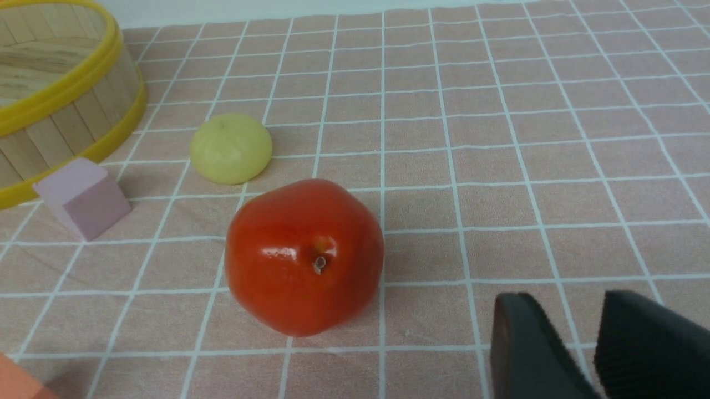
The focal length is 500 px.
- more remote of the spot at x=570, y=76 and the spot at x=244, y=130: The spot at x=570, y=76
- more remote of the spot at x=131, y=153 and the spot at x=424, y=343: The spot at x=131, y=153
- more remote of the spot at x=421, y=71 and the spot at x=423, y=270: The spot at x=421, y=71
- dist the spot at x=131, y=153 to the spot at x=423, y=270: 24.9 centimetres
- range to the spot at x=338, y=116: 41.0 centimetres
